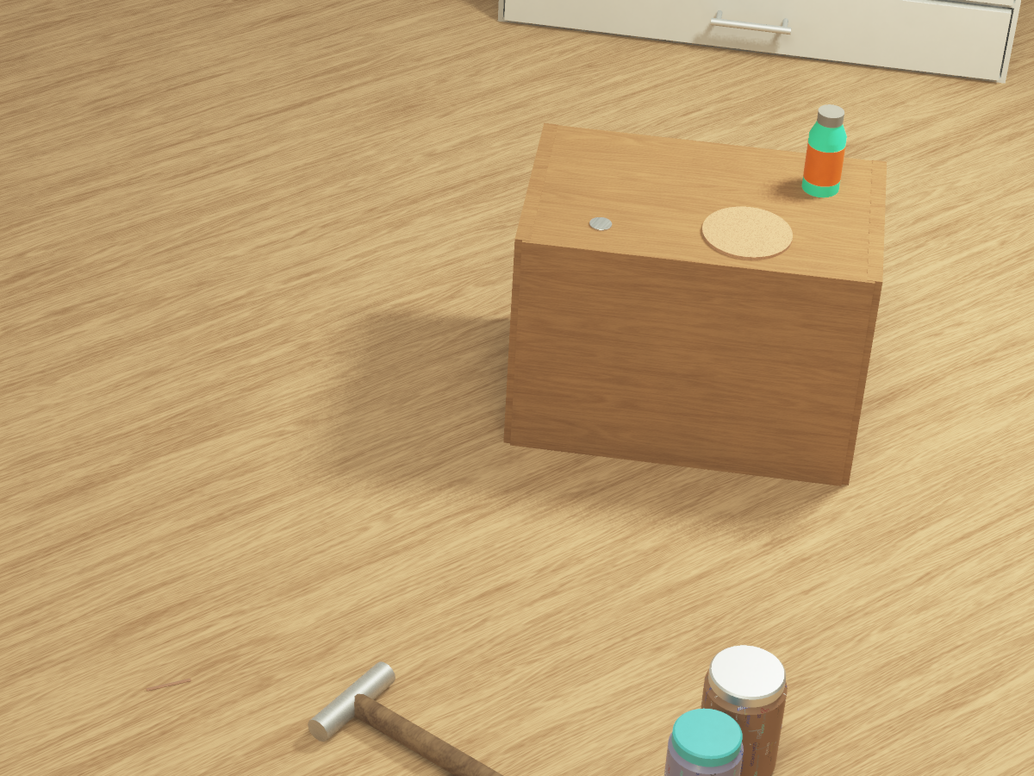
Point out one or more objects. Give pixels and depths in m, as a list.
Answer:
- bottle [825, 153]: 2.792 m

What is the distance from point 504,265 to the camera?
3201 millimetres

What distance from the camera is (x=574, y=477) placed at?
286.2 centimetres

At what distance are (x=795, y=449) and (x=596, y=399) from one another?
24.0 cm

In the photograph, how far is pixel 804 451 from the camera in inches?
112.15

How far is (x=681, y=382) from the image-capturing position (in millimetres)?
2813

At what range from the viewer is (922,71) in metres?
3.653

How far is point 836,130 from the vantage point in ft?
9.128

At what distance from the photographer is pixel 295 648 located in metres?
2.612

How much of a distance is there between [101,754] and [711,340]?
0.825m

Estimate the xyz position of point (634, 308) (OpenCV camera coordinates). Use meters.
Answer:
(0.133, -0.090, 2.760)

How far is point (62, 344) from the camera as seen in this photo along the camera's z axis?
3.021 metres

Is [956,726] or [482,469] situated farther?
[482,469]

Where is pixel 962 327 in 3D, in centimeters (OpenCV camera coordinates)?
(57.2, -7.8, 313.9)

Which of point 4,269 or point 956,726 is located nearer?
point 956,726

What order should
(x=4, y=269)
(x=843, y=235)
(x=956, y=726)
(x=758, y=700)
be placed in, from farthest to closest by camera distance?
(x=4, y=269) → (x=843, y=235) → (x=956, y=726) → (x=758, y=700)

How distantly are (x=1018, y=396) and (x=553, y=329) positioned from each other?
0.631m

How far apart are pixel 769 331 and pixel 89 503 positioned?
0.798 metres
